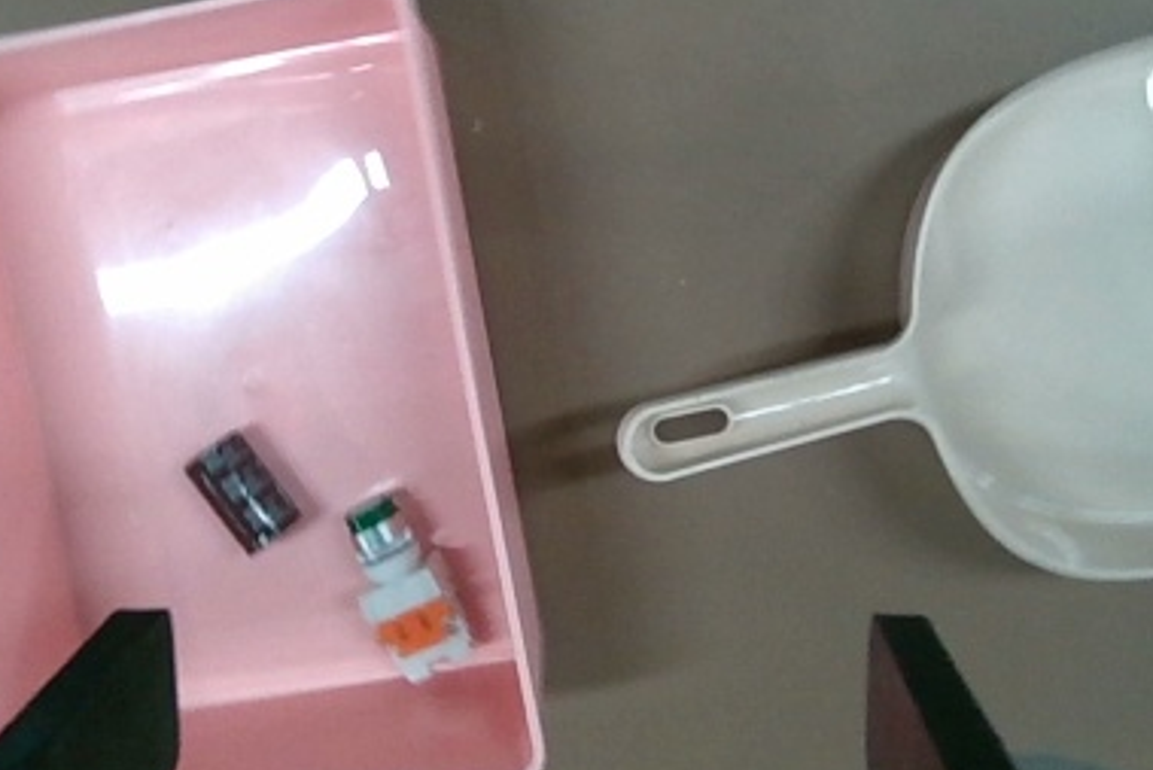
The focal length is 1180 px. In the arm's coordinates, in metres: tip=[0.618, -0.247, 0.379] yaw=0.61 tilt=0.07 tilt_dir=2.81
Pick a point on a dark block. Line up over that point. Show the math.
Dark block: pixel (244, 488)
Going straight down, the gripper lands at: (609, 345)
Gap right in the picture ≈ -0.169 m
Gap up in the picture ≈ -0.061 m
Picture right, in the arm's axes = (cos(yaw), sin(yaw)) = (cos(0.61), sin(0.61)) = (0.820, 0.573)
Picture up, in the arm's axes = (-sin(yaw), cos(yaw)) = (-0.573, 0.820)
Move = gap right × picture right + gap up × picture up = -0.169 × (0.820, 0.573) + (-0.061) × (-0.573, 0.820) = (-0.104, -0.147) m
New position = tip + move = (0.618, -0.247) + (-0.104, -0.147) = (0.514, -0.394) m
Distance to move = √((-0.104)² + (-0.147)²) = 0.180 m
Lined up already (within 0.02 m)? 0.180 ≥ 0.02, so no
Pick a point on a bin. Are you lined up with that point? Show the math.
Bin: pixel (226, 196)
Going straight down, the gripper lands at: (609, 345)
Gap right in the picture ≈ -0.176 m
Gap up in the picture ≈ 0.073 m
Picture right, in the arm's axes = (cos(yaw), sin(yaw)) = (cos(0.61), sin(0.61)) = (0.820, 0.573)
Picture up, in the arm's axes = (-sin(yaw), cos(yaw)) = (-0.573, 0.820)
Move = gap right × picture right + gap up × picture up = -0.176 × (0.820, 0.573) + 0.073 × (-0.573, 0.820) = (-0.186, -0.041) m
New position = tip + move = (0.618, -0.247) + (-0.186, -0.041) = (0.432, -0.288) m
Distance to move = √((-0.186)² + (-0.041)²) = 0.190 m
Lined up (within 0.02 m)? 0.190 ≥ 0.02, so no
